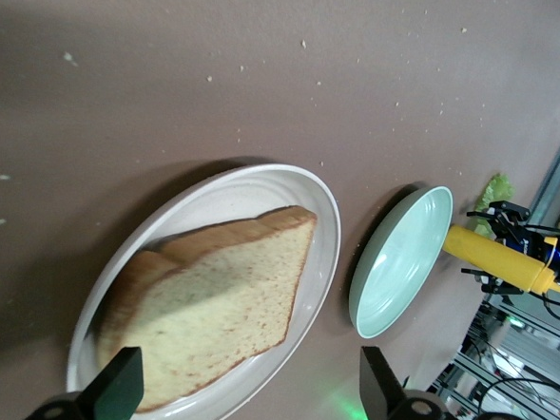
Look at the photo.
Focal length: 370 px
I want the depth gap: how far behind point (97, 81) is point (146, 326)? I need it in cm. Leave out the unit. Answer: 4.2
